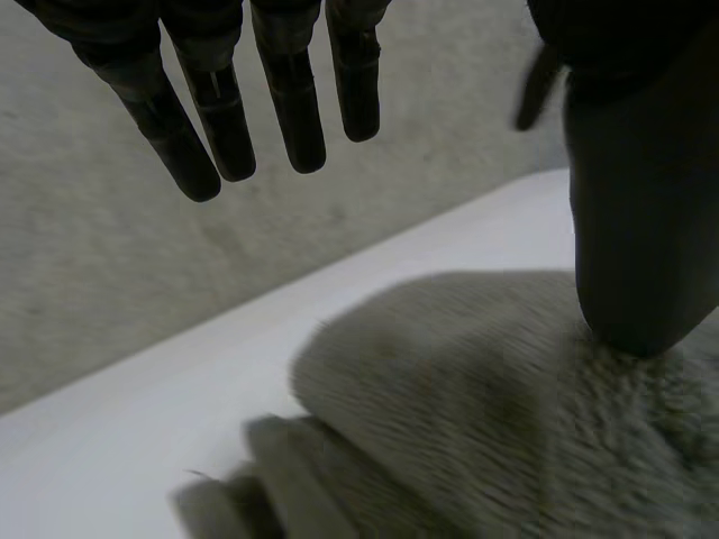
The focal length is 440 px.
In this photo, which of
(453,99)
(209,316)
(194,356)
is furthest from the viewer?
(453,99)

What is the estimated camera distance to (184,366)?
48.0cm

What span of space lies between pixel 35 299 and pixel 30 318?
0.024 meters

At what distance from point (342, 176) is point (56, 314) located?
43.4cm

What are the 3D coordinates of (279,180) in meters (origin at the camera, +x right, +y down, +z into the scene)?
(-0.121, -0.139, 0.656)

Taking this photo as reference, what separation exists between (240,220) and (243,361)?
25.9 cm

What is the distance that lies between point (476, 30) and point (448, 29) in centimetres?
6.7

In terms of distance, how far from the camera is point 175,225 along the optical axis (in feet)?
1.951

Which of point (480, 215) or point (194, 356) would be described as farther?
point (480, 215)

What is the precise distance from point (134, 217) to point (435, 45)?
0.567m

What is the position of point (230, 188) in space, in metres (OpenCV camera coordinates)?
(-0.184, -0.121, 0.624)

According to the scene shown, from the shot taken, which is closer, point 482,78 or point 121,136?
point 121,136

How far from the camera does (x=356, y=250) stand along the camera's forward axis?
726mm

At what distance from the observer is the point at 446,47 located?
0.774 m

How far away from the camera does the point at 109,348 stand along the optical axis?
0.570 m

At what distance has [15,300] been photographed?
51.9 cm

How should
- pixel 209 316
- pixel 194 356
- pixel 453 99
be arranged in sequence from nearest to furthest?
pixel 194 356
pixel 209 316
pixel 453 99

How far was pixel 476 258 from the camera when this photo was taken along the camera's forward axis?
1.637 feet

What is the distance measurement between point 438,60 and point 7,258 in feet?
2.314

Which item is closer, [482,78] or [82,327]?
[82,327]

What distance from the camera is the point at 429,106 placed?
77.1 centimetres

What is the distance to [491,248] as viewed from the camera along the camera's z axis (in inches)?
20.19

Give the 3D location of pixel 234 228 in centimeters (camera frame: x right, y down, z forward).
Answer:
(-18.1, -6.4, 63.2)
